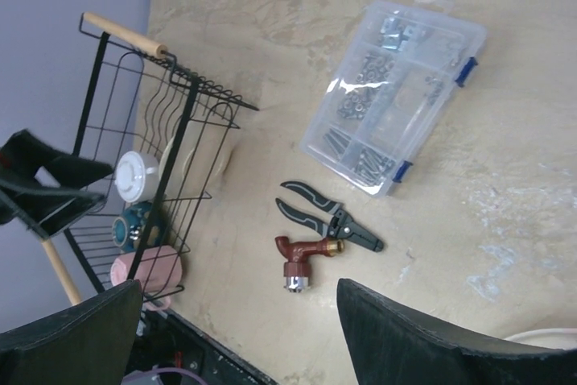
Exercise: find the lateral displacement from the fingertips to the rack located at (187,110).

left: 6.8 cm

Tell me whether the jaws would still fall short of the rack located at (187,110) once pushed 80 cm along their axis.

no

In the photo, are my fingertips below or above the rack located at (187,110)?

below

